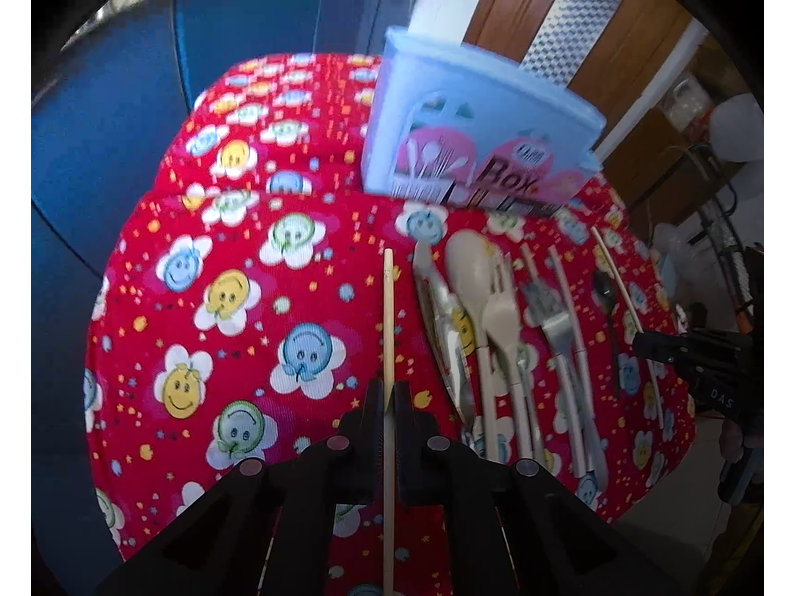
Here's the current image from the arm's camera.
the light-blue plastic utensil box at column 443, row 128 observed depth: 138mm
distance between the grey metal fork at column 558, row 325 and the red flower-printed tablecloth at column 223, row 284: 213mm
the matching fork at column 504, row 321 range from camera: 162mm
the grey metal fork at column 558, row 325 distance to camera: 168mm
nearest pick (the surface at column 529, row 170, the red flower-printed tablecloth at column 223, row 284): the red flower-printed tablecloth at column 223, row 284
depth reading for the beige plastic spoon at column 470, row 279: 164mm
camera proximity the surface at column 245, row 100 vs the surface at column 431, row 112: the surface at column 431, row 112
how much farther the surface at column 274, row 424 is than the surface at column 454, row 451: 50mm
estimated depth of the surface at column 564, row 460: 143mm
